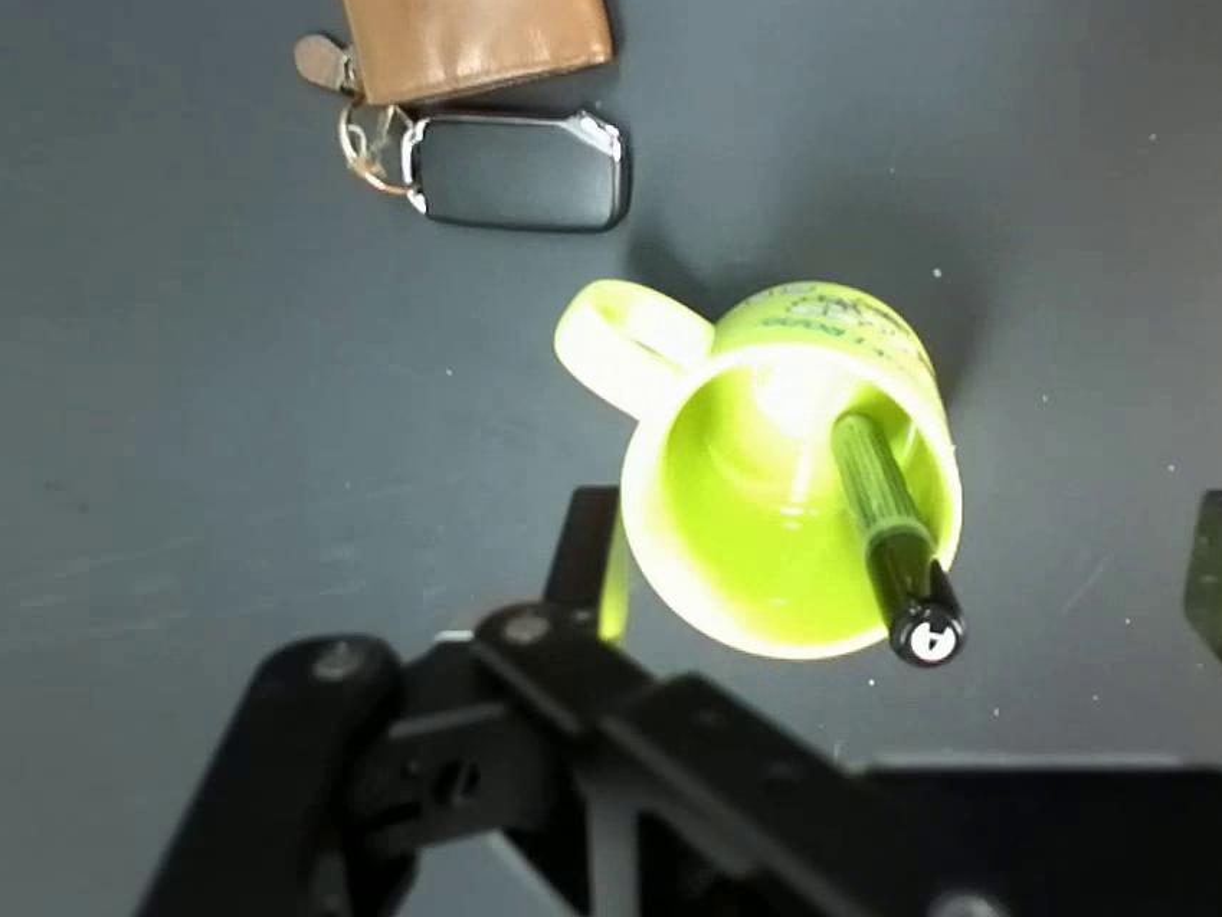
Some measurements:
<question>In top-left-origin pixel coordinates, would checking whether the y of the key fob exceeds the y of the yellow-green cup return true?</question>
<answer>No.</answer>
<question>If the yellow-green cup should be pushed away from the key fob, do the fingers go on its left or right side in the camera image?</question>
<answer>Left.</answer>
